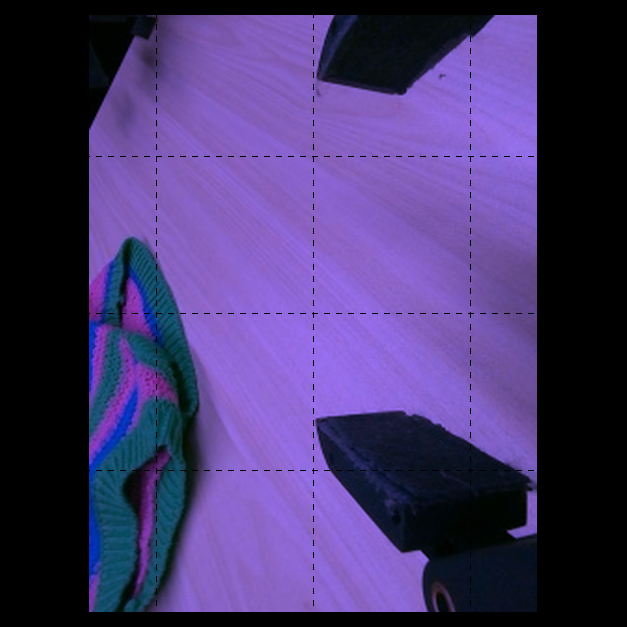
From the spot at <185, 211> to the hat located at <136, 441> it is 5in.
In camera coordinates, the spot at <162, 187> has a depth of 11in.
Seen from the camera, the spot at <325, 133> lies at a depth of 7in.
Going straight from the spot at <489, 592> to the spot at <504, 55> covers 6in.
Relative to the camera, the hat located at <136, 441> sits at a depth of 8in.
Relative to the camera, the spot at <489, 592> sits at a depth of 2in.
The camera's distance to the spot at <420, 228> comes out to 6in.
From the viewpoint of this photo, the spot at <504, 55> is 5in away.
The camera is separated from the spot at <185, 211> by 10in.
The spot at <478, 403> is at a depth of 5in.
